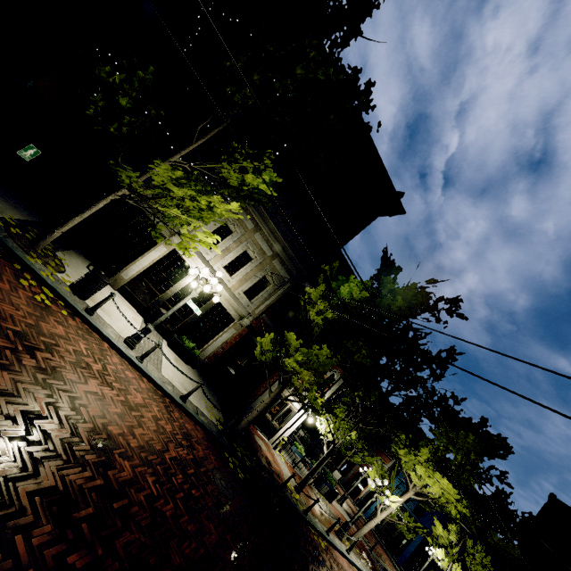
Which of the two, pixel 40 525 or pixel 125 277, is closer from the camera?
pixel 40 525

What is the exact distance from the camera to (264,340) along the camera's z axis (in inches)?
496

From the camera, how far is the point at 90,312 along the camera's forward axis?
805 cm

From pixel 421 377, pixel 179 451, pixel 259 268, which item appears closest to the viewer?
pixel 179 451

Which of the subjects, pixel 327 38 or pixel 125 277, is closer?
pixel 327 38

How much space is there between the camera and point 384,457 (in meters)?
36.2

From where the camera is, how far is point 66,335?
21.7ft

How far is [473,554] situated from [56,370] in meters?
31.6

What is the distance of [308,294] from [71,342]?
7.89 metres

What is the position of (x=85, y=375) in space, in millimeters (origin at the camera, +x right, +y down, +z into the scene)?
(-4319, 1933, 6156)

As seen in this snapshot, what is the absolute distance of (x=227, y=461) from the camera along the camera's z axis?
376 inches

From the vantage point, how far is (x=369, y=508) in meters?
35.1

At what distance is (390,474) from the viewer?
35375 mm

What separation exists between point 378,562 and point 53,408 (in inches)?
991

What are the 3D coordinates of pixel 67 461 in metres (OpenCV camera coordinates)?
(-3.24, 2.61, 4.23)

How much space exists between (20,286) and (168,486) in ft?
18.0

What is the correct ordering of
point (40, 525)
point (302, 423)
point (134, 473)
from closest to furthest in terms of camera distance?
point (40, 525) < point (134, 473) < point (302, 423)

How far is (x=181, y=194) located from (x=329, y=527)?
50.9ft

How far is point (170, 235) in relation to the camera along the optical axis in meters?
12.6

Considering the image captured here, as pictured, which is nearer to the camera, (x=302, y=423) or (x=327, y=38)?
(x=327, y=38)

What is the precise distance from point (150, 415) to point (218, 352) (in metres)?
7.14

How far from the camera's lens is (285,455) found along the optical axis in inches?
701

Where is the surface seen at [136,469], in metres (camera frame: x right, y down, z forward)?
(-2.81, 3.49, 5.41)
